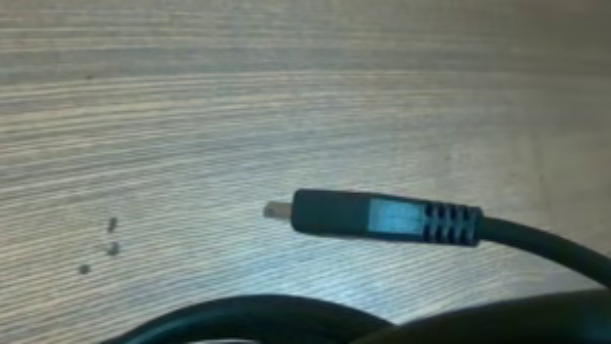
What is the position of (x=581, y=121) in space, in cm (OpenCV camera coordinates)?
(21.3, -3.8, 53.7)

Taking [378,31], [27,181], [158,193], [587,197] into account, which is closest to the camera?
[27,181]

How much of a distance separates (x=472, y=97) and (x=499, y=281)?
0.407 feet

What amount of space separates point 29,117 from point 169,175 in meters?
0.065

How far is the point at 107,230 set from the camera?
27.3 cm

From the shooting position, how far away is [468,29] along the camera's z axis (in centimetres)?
47.8

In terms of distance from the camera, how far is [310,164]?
0.353m

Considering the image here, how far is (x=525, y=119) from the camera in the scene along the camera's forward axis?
0.491 metres

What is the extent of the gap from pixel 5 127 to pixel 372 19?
0.237m

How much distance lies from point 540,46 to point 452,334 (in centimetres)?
50.2

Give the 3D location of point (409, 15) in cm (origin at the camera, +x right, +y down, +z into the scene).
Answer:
(6.5, -10.0, 44.0)

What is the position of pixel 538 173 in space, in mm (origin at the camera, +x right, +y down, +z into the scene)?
(162, 2, 482)

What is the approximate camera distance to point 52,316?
249 mm

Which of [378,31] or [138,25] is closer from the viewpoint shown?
[138,25]

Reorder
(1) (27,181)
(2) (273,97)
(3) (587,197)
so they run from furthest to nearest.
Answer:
(3) (587,197) > (2) (273,97) > (1) (27,181)

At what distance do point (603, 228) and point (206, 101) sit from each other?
1.123 feet

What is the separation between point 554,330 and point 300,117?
29.6 centimetres

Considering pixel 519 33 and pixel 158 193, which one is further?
pixel 519 33

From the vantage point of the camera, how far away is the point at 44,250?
0.835 ft

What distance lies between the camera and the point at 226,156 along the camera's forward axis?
321 millimetres

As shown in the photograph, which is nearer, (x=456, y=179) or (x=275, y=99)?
(x=275, y=99)

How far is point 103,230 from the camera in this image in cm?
27.2

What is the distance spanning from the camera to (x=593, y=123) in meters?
0.550
